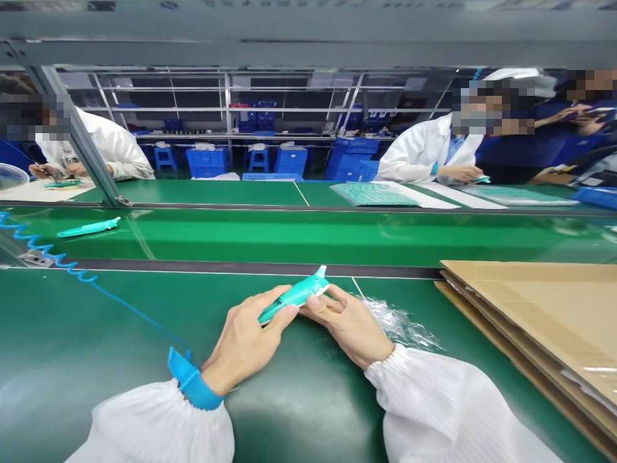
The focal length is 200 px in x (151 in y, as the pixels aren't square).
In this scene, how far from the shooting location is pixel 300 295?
28.7 cm

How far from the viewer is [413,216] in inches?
58.97

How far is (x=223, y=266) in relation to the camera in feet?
1.20

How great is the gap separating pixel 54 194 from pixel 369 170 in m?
2.22

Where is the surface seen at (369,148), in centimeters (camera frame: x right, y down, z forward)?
(72.2, -138.5, 286.3)

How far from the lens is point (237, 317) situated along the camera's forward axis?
22.8cm

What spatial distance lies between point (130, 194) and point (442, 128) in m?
1.58

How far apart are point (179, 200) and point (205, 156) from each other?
2.03 metres

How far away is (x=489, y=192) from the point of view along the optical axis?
111.3 centimetres

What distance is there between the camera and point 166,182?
0.92m

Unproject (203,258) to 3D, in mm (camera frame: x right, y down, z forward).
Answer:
(-829, 294, 1443)

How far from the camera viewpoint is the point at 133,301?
29.9cm

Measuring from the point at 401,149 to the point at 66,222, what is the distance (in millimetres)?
1683

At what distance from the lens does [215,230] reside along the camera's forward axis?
129.7 centimetres

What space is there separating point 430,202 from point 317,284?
735 mm

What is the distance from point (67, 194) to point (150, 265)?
0.70 metres

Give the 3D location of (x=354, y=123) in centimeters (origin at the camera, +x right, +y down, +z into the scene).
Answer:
(77.2, -256.6, 398.7)

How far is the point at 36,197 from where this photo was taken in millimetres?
480
